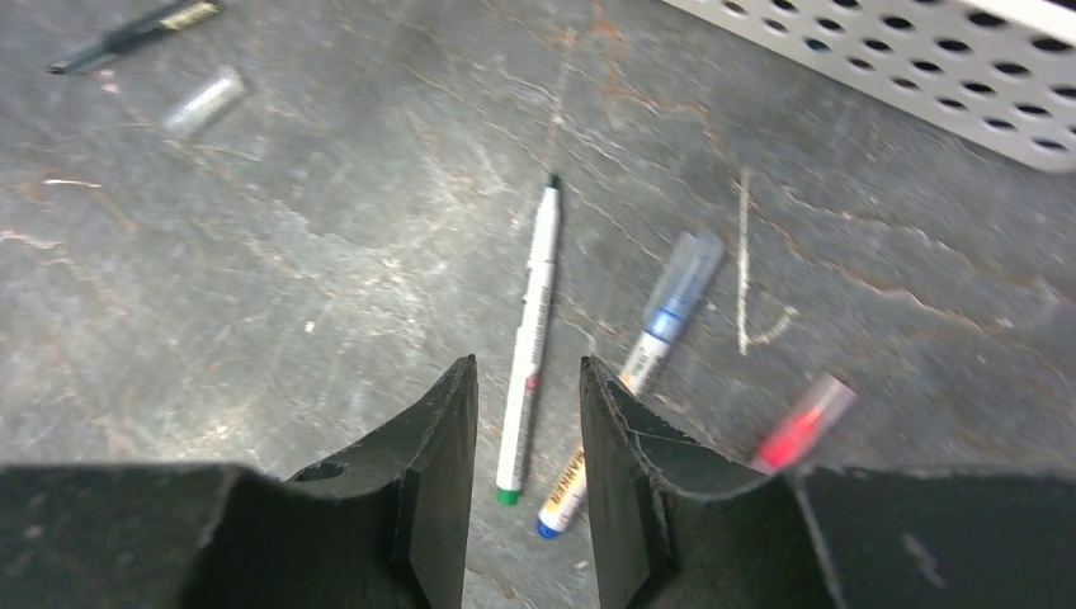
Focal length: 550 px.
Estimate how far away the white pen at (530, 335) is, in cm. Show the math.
Real size: about 13.5 cm
Edge pixels: (506, 504), (554, 175)
Size in the image = sqrt((554 - 506)^2 + (504 - 175)^2) = 332 px
Distance = focal length * real size / size in the image = 550 * 13.5 / 332 = 22.4 cm
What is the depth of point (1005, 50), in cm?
13.1
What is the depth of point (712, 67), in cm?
20.7
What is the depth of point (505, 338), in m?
0.23
